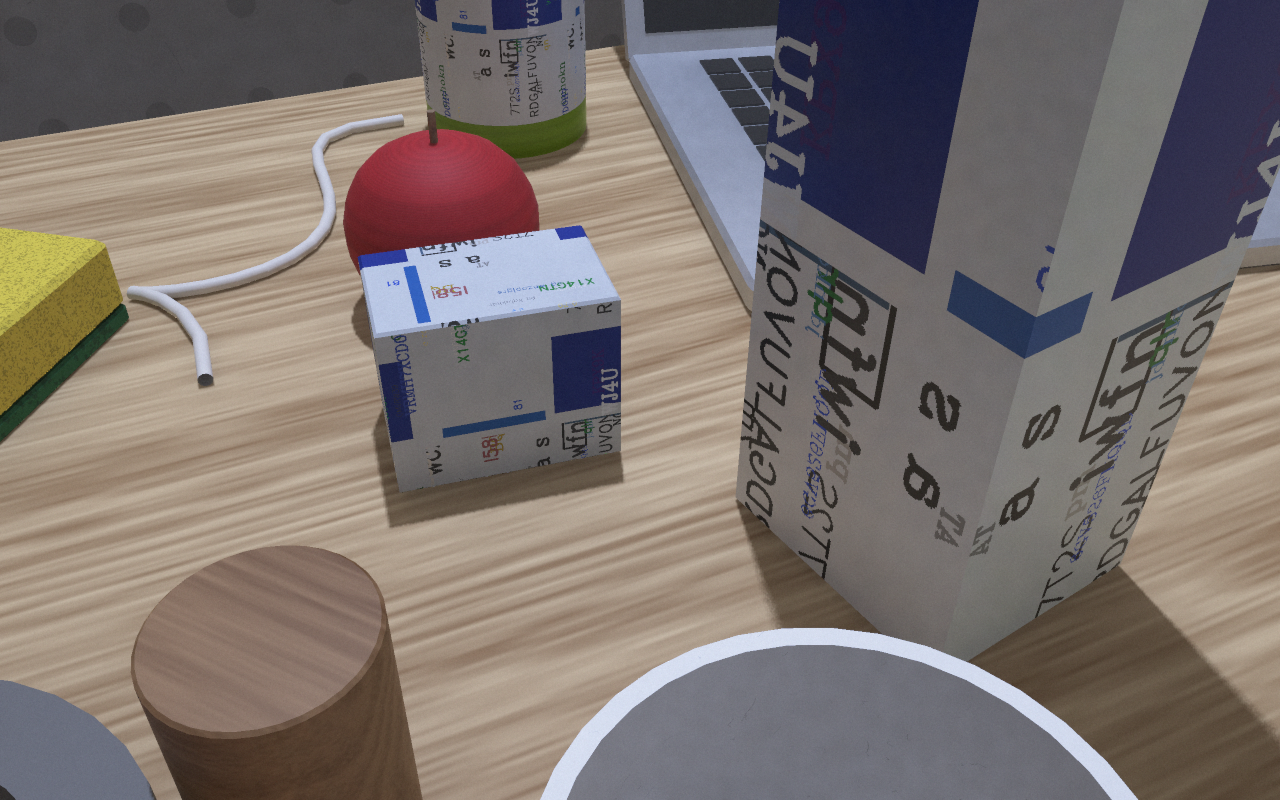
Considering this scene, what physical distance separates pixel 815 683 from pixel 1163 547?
176 mm

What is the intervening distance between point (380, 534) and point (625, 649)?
0.075 meters

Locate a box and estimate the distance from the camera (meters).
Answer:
(494,354), 0.285 meters

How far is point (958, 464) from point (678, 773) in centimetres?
9.4

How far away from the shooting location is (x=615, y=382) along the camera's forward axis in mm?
303

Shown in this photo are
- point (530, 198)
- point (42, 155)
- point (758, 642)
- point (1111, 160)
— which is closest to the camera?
point (758, 642)

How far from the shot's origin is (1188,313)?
228 mm

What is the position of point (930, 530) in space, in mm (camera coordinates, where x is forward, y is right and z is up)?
(237, 62, -28)

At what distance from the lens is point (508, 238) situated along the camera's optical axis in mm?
309

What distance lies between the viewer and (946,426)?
8.73 inches

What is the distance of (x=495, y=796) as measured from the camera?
232mm

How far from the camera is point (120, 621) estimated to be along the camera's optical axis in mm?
268

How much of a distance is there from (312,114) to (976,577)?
1.254ft

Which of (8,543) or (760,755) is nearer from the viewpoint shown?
(760,755)

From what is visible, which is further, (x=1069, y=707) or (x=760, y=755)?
(x=1069, y=707)

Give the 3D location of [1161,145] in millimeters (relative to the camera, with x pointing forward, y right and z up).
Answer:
(186, 88, 43)

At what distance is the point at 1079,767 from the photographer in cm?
13.8

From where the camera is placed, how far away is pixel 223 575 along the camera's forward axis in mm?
189
